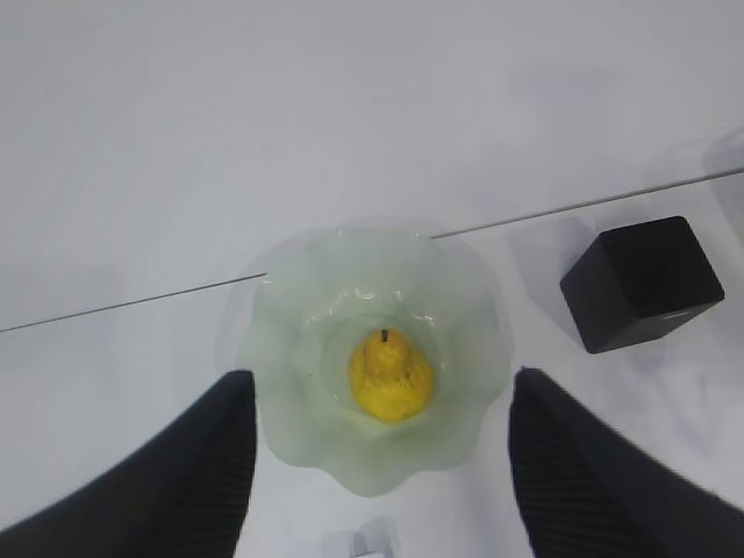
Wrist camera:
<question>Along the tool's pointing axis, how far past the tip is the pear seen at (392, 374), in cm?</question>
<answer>27.6</answer>
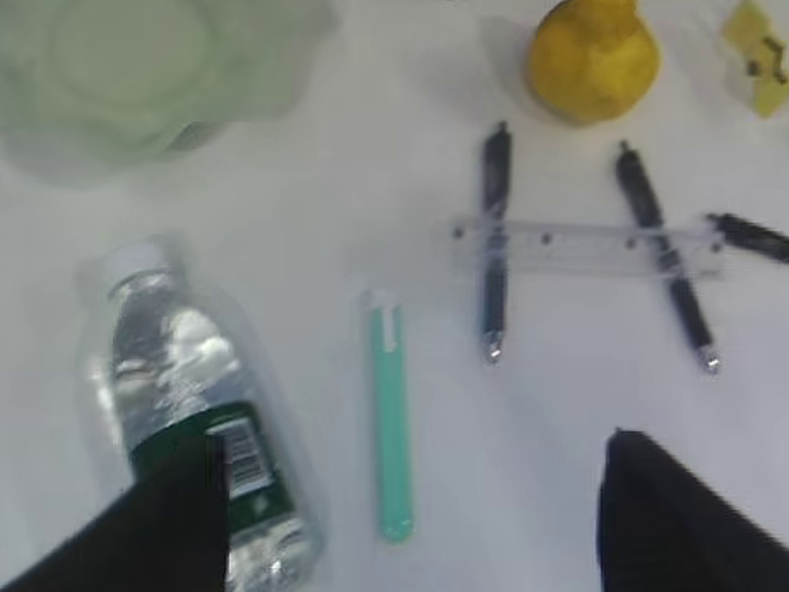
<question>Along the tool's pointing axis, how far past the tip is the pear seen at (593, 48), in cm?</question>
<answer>37.6</answer>
